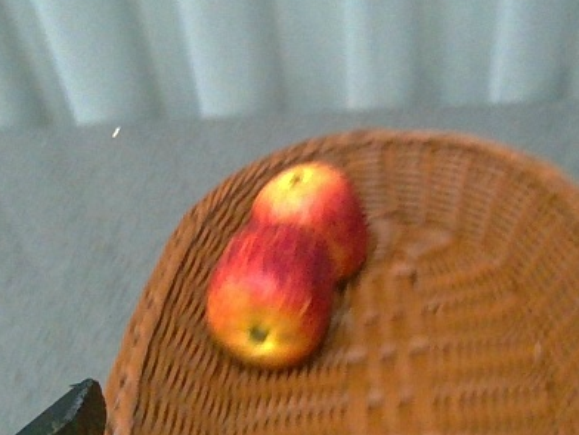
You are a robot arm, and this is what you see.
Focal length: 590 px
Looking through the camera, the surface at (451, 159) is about 38.9 cm away.
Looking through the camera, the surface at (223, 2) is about 58.6 cm away.
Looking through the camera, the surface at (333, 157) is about 40.3 cm away.
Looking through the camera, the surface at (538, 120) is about 53.6 cm away.
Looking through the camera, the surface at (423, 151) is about 39.8 cm away.
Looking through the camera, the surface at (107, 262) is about 43.9 cm away.
